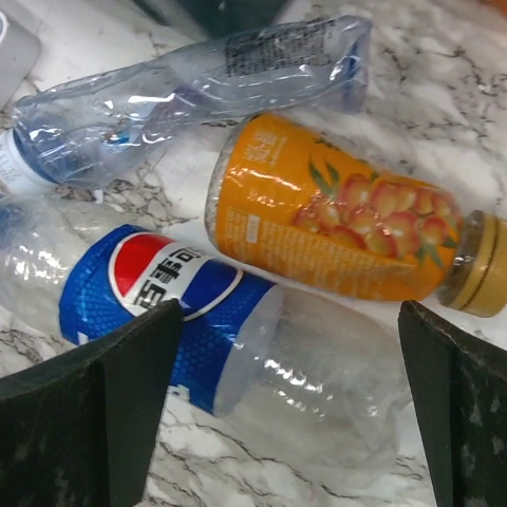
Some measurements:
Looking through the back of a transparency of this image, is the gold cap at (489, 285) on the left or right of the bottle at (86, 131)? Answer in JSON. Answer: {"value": "left"}
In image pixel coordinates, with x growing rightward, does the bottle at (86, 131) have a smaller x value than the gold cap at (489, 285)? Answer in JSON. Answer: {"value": "yes"}
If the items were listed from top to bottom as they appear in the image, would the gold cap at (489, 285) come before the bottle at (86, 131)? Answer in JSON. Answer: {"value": "no"}
